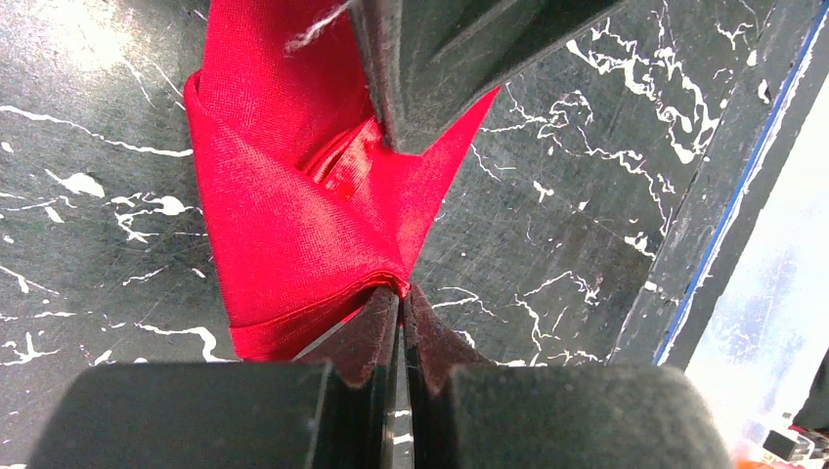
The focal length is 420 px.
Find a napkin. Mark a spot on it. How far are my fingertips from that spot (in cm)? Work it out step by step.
Where the fingertips would meet: pixel (400, 288), depth ≈ 14.9 cm
Napkin: pixel (283, 215), depth ≈ 11.5 cm
Forward = object depth - fingertip depth = 11.5 - 14.9 = -3.4 cm
Right of the fingertips ≈ -3.1 cm
Down from the fingertips ≈ -2.4 cm
Straight-line distance = √(forward² + right² + down²) = √((-3.4)² + (-3.1)² + (-2.4)²) = 5.2 cm
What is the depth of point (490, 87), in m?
0.110
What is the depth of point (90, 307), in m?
0.126
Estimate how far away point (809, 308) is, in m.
0.516
